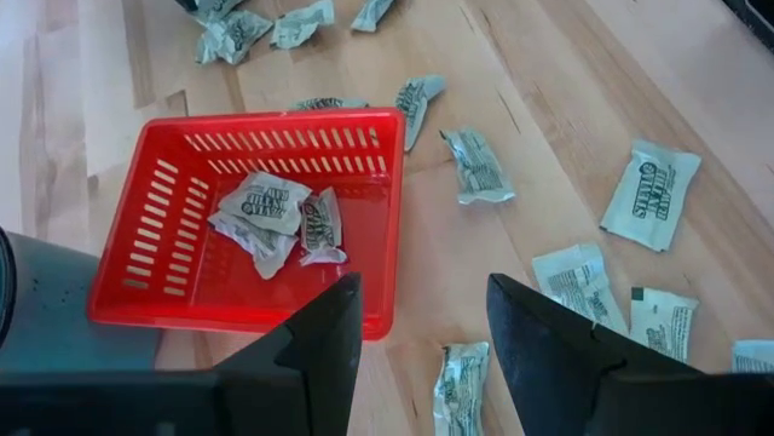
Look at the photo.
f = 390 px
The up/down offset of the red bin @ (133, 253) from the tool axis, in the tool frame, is 3.2 cm down.
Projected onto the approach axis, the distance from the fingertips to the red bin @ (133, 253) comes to 9.3 cm.
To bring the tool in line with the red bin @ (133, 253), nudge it left.
